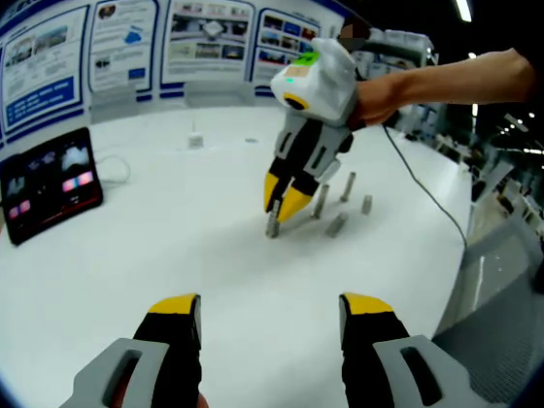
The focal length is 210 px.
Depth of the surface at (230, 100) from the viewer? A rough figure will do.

Maybe 104 cm.

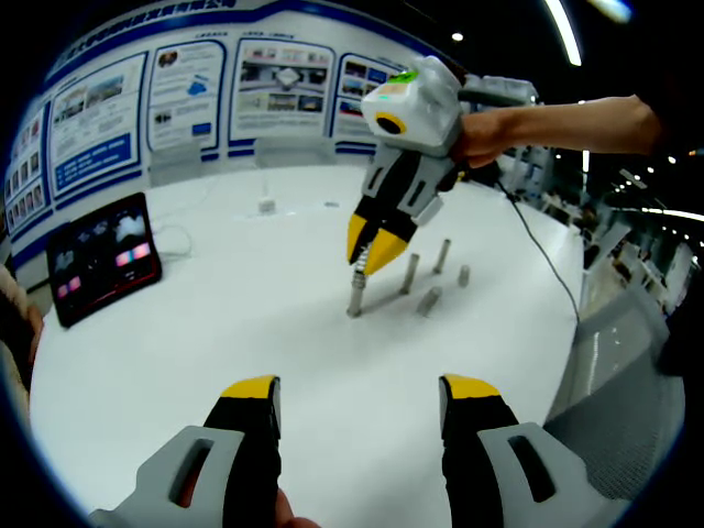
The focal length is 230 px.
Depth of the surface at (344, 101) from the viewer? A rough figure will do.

Maybe 192 cm.

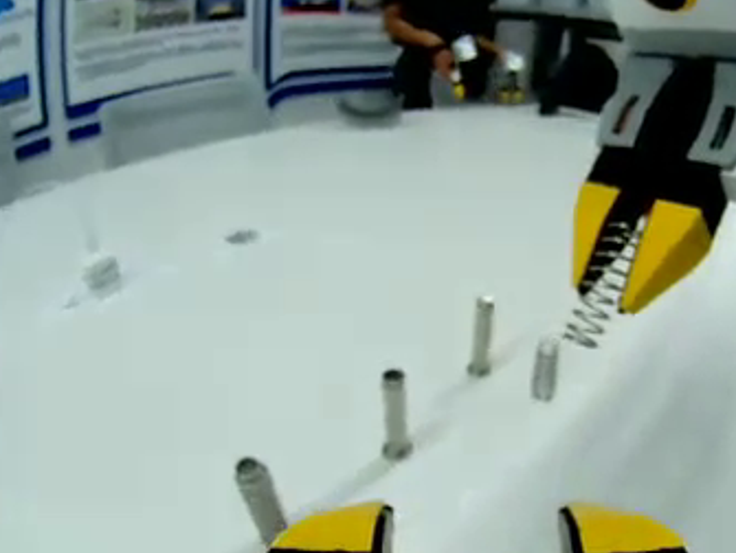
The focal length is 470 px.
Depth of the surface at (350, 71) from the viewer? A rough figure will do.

Maybe 244 cm.

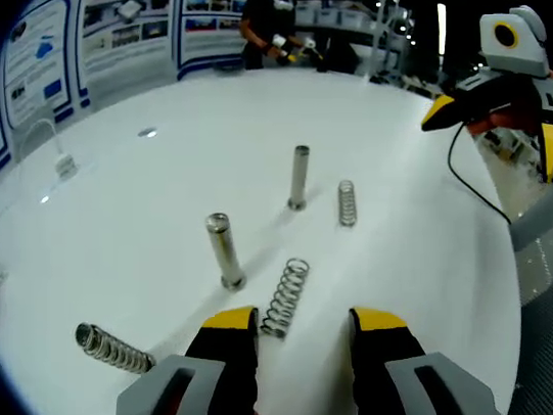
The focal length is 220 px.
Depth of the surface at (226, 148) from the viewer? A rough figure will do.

Maybe 28 cm.

